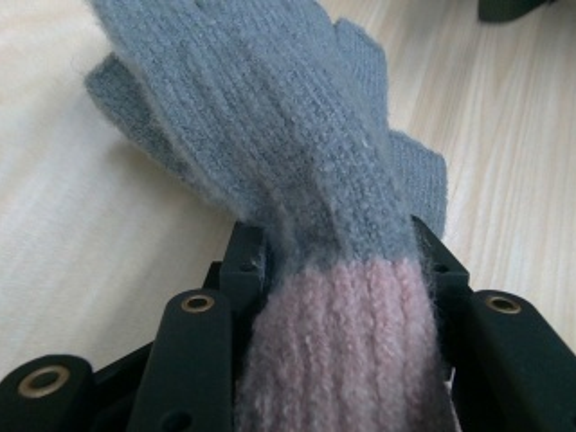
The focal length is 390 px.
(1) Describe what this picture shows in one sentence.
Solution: A grey knitted glove with a pink ribbed cuff lies between the black jaws of a gripper, above a pale surface with a wood-grain look.
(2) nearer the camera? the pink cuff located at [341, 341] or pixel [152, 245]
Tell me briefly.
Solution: That's the pink cuff located at [341, 341].
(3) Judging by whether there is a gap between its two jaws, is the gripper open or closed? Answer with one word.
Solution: Open
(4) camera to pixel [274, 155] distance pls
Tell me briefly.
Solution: It's roughly 8.1 centimetres from the lens.
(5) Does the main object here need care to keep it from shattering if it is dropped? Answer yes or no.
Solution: No
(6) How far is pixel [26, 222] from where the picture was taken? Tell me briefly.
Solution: That's 11.5 centimetres.
